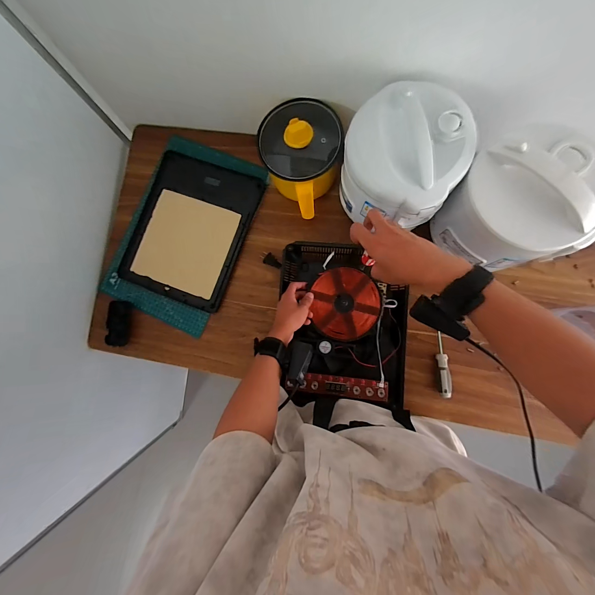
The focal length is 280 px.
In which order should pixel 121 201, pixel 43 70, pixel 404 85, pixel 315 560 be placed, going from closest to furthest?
pixel 315 560, pixel 404 85, pixel 43 70, pixel 121 201

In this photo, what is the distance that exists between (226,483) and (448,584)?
19.3cm

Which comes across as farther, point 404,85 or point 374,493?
point 404,85

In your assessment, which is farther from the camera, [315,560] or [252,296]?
[252,296]

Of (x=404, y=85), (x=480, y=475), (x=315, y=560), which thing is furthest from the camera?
(x=404, y=85)

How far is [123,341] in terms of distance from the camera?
2.279ft

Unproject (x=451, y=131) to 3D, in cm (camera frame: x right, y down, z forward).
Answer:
(23.8, -25.8, 42.9)

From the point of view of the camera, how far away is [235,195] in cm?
67.8

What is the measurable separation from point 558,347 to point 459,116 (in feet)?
1.193

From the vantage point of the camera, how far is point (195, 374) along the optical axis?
144.6 cm

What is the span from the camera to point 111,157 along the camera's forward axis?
2.319 feet

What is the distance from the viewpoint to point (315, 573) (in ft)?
0.598

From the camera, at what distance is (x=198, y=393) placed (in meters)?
1.449

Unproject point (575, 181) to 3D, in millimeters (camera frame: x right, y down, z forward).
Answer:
(395, -165, 393)

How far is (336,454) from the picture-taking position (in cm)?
30.6

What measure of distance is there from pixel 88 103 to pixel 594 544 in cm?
101.3

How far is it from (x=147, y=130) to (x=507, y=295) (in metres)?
0.868

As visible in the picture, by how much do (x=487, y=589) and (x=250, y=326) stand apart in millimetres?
538

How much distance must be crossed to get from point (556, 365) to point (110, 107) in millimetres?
991

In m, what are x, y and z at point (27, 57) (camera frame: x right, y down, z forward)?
(-0.463, -0.411, 0.475)

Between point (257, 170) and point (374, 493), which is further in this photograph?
point (257, 170)

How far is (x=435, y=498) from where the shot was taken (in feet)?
0.837

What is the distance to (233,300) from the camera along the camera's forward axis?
2.185 feet
